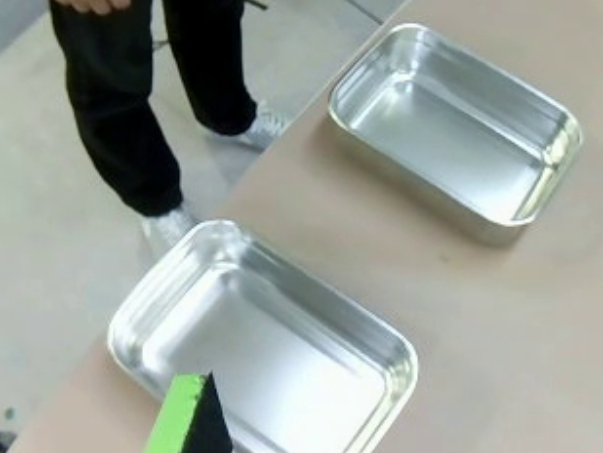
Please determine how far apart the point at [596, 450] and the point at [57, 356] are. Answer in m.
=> ~1.22m.
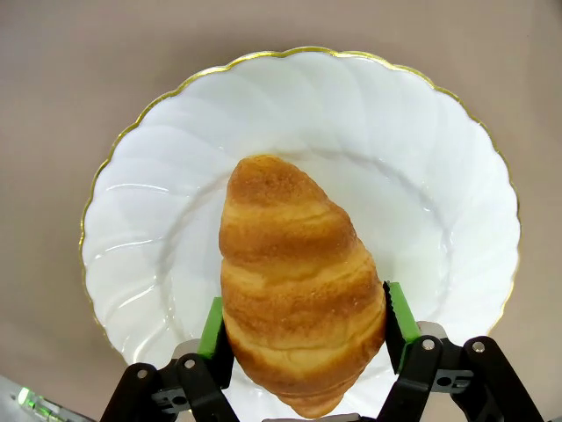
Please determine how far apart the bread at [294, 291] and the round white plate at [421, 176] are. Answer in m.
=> ~0.07m.
